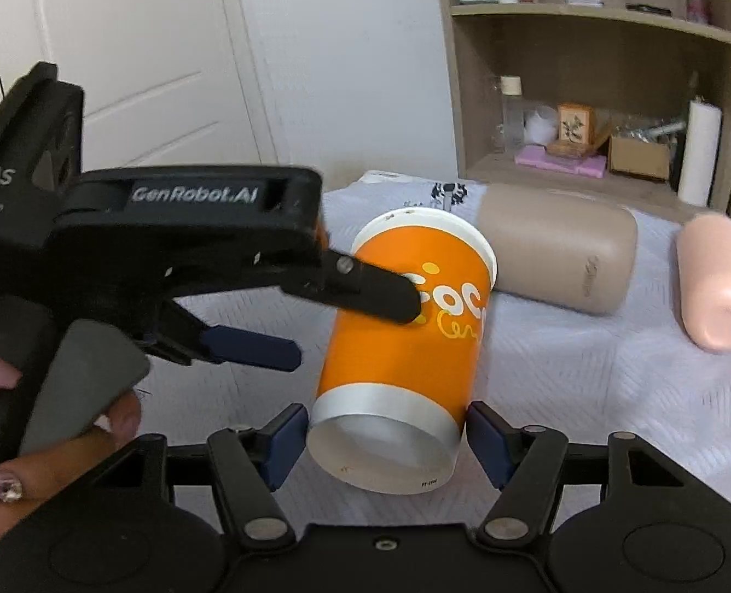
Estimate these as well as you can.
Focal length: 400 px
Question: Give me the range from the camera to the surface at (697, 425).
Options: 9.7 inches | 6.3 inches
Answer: 6.3 inches

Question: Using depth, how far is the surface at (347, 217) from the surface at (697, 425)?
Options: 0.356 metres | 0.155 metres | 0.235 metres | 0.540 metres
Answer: 0.356 metres

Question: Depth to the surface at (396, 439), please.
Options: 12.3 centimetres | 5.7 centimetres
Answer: 12.3 centimetres

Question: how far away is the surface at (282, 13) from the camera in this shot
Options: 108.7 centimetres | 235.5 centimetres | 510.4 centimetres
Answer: 108.7 centimetres

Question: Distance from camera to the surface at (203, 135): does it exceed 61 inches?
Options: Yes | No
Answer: No

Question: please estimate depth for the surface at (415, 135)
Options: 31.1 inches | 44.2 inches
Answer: 44.2 inches

